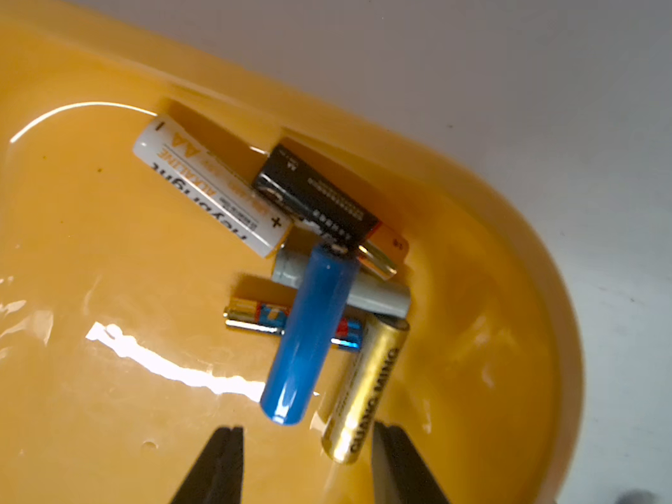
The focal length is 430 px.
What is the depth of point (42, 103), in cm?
12.1
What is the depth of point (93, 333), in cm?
14.0
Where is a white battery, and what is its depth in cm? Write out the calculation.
Position in the image: (169, 151)
Edge pixels: (144, 129), (281, 242)
Span in the image = sqrt((281 - 144)**2 + (242 - 129)**2) = 178 px
Actual span ~ 4.8 cm
Distance = focal length * actual span / span in the image = 430 * 4.8 / 178 = 11.6 cm
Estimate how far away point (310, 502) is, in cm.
15.6
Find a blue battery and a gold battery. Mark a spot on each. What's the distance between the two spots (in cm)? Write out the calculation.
Blue battery: at (330, 273), depth ~ 11.9 cm
Gold battery: at (385, 333), depth ~ 13.1 cm
Difference across the image ~ 2.6 cm
Depth difference = 13.1 - 11.9 = 1.2 cm
Straight-line distance = sqrt(difference across the image**2 + depth difference**2) = sqrt(2.6**2 + 1.2**2) = 2.9 cm
